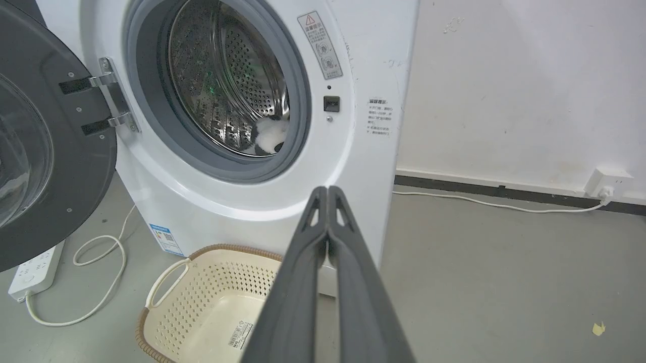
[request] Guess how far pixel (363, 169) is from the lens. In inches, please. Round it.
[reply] ~14 in
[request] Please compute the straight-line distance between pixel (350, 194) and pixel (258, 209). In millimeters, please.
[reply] ~214 mm
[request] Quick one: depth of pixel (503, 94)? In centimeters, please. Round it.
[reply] ~70 cm
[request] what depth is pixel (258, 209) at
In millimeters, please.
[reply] ~506 mm
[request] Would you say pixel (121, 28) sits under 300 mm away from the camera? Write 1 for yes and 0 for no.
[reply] 0
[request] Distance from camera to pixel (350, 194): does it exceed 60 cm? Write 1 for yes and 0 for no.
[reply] 0
